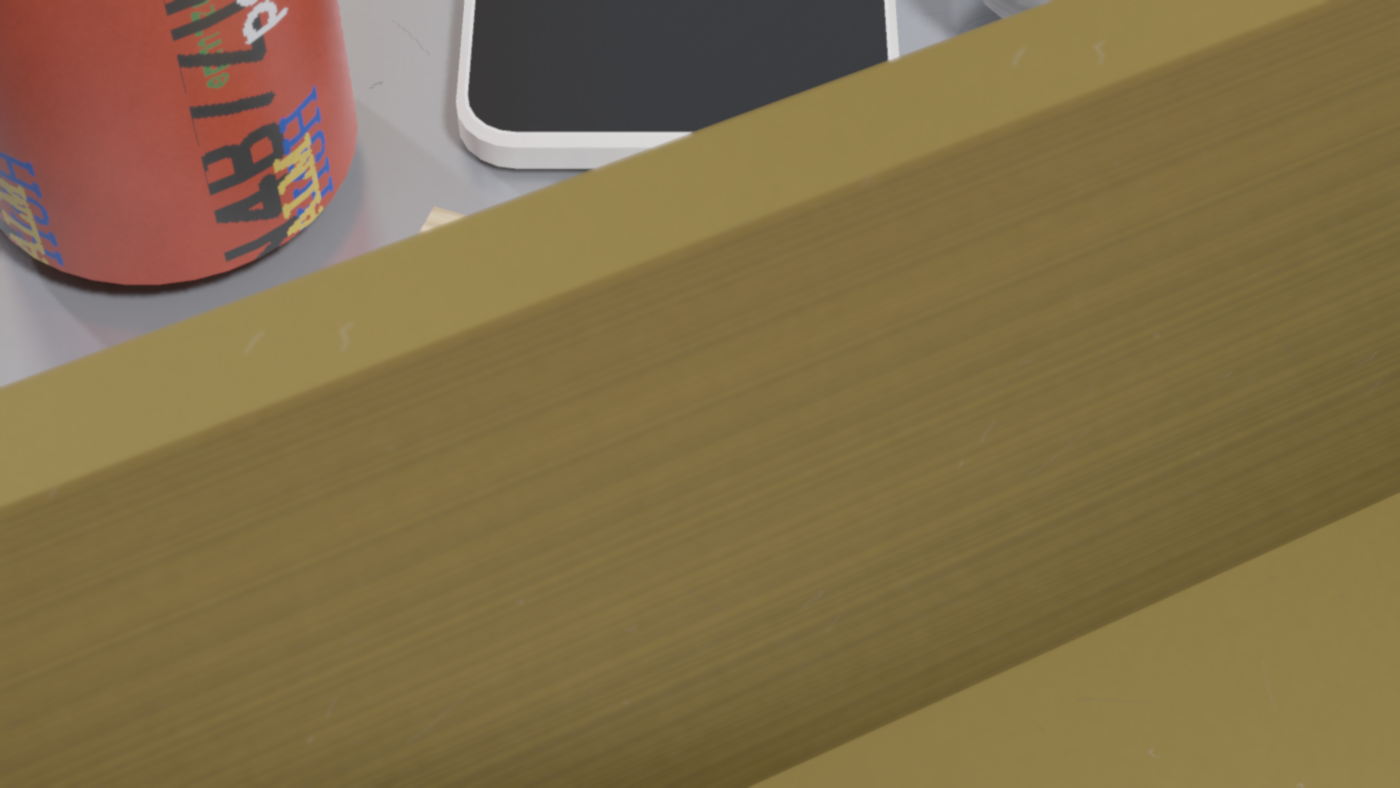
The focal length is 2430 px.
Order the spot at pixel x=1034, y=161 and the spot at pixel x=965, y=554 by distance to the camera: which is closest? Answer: the spot at pixel x=1034, y=161
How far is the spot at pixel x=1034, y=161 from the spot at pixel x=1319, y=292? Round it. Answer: 7 cm
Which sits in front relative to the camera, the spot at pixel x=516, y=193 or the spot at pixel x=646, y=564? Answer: the spot at pixel x=646, y=564
